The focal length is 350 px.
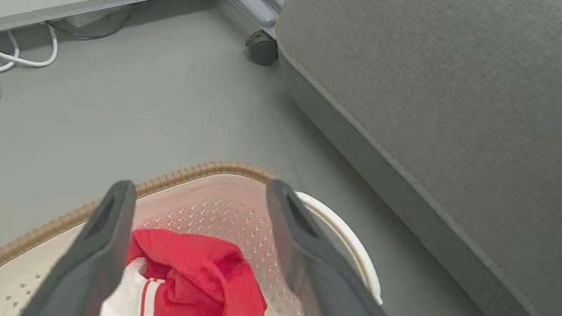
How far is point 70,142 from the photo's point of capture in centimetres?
44.3

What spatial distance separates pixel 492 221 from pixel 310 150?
26.8cm

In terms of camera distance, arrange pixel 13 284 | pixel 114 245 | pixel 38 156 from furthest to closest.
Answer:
1. pixel 38 156
2. pixel 13 284
3. pixel 114 245

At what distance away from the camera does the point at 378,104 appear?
409mm

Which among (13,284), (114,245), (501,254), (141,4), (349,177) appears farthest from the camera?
(141,4)

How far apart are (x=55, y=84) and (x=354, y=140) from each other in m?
0.45

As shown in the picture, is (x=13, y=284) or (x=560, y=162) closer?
(x=13, y=284)

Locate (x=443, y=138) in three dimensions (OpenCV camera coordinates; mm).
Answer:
(152, -19, 364)

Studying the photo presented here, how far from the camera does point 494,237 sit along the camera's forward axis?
1.180ft

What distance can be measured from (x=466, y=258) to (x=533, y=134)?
5.99 inches

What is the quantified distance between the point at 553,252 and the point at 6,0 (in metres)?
0.69

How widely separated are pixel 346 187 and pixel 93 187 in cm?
36.0

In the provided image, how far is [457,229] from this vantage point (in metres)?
0.39

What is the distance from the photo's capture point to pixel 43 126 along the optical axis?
44.4 centimetres

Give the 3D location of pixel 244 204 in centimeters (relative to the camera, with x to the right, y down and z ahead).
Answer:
(-3.5, 4.6, 33.6)

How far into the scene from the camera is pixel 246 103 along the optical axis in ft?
1.93

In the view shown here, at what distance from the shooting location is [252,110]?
0.58m

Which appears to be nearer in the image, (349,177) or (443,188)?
(443,188)

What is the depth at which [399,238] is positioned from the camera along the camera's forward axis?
0.51m

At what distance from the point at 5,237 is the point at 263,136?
379 millimetres

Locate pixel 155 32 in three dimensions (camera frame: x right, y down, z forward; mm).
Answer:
(-235, -241, 635)

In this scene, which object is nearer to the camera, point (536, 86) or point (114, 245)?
point (114, 245)

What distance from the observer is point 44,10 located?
18.74 inches
